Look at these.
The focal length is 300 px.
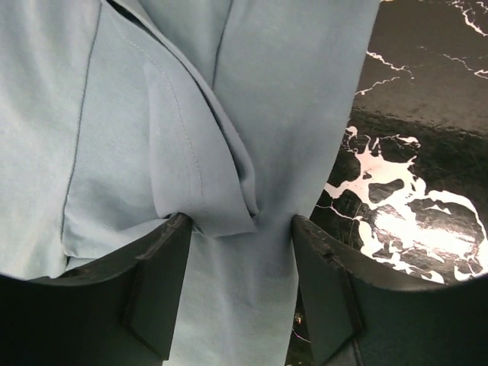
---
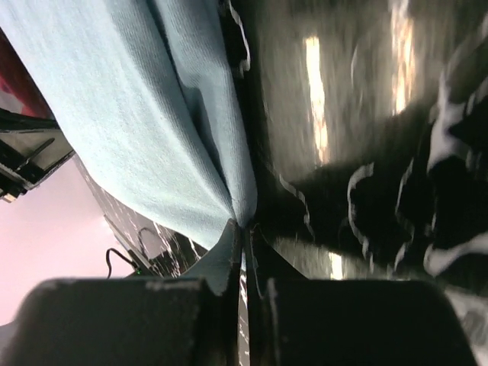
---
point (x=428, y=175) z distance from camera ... 7 cm
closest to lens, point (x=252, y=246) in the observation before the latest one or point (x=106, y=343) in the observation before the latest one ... point (x=106, y=343) in the observation before the latest one
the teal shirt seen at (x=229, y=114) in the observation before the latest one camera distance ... 17 cm
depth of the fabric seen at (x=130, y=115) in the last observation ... 15 cm
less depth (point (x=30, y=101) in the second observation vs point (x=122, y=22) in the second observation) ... point (x=122, y=22) in the second observation
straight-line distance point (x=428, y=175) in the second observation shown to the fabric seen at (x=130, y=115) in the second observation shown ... 13 cm
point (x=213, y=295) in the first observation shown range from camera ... 16 cm
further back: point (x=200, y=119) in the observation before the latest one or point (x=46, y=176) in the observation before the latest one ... point (x=46, y=176) in the observation before the latest one
